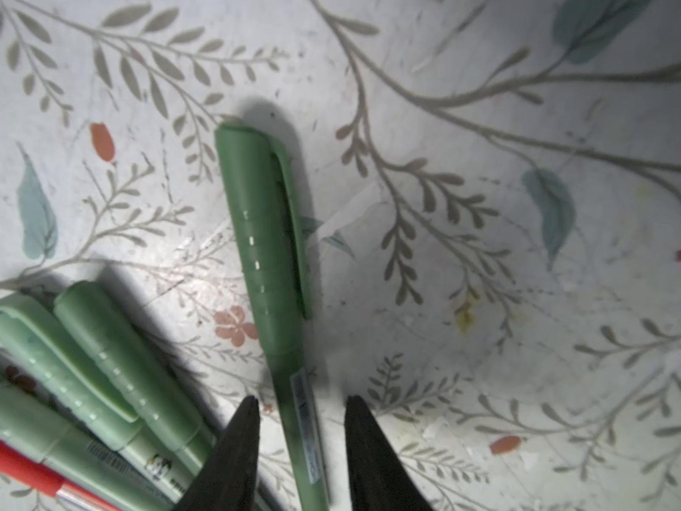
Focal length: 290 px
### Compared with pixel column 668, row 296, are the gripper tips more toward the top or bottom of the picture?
bottom

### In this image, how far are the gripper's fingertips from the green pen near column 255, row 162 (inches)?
3.0

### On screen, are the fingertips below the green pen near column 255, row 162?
yes

